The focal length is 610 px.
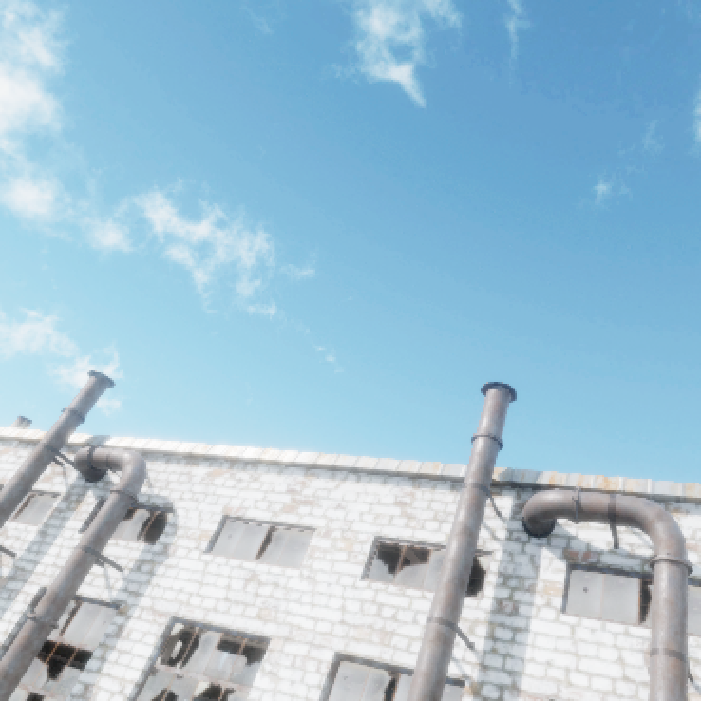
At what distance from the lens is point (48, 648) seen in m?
39.1

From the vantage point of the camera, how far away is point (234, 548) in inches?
975

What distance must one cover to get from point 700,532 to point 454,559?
4.95 m

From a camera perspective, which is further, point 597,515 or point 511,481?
point 511,481

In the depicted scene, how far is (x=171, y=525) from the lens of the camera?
17369 mm

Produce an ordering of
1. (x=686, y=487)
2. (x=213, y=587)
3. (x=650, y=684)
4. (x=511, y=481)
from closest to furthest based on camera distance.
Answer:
(x=650, y=684), (x=686, y=487), (x=511, y=481), (x=213, y=587)

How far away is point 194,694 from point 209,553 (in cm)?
2115

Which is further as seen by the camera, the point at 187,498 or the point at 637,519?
the point at 187,498

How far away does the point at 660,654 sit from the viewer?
30.5 ft

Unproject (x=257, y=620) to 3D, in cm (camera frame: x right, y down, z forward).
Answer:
(-191, 605, 1438)

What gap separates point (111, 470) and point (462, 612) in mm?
10847

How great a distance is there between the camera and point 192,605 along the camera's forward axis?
50.5 feet

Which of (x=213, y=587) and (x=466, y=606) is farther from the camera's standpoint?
(x=213, y=587)

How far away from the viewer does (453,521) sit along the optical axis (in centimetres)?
1386

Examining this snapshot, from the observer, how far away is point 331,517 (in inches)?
605

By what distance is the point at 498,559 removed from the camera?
12.8 meters

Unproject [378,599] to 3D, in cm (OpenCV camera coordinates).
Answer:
(75, 540, 1342)

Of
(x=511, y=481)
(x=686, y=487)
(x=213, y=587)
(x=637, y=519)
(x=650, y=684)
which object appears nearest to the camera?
(x=650, y=684)

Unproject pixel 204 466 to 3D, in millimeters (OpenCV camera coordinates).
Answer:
(-3925, 3313, 18376)

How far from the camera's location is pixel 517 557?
498 inches

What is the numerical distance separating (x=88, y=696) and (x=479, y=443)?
10329 mm

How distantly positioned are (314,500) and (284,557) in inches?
382

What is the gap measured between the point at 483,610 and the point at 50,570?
1205 centimetres
